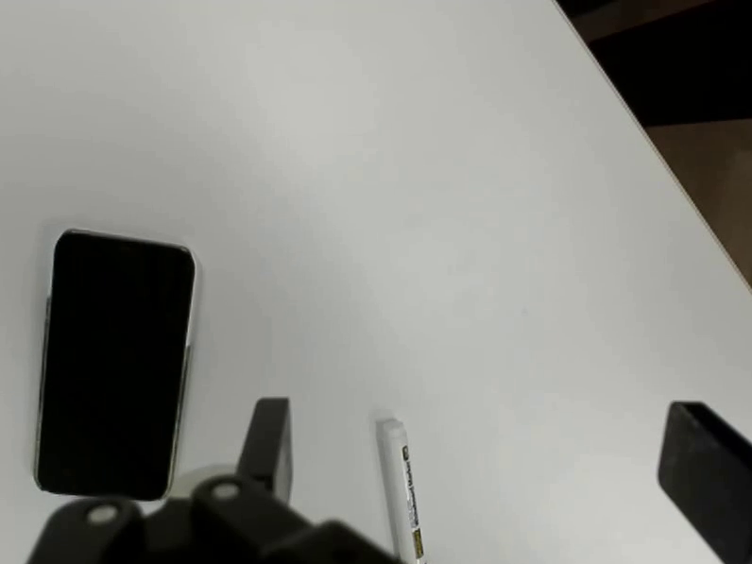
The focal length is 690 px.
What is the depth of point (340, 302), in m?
0.392
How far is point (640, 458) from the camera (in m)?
0.450
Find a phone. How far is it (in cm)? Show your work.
Pixel: (123, 280)
Endpoints: (43, 359), (186, 372)
Size in pixels = √((186 − 43)² + (372 − 359)²) = 144 px
Real size ≈ 7.5 cm
Depth = focal length × real size ÷ size in pixels = 690 × 7.5 ÷ 144 = 35.9 cm
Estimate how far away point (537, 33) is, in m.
0.368
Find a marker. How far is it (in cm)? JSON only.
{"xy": [396, 450], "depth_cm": 41.4}
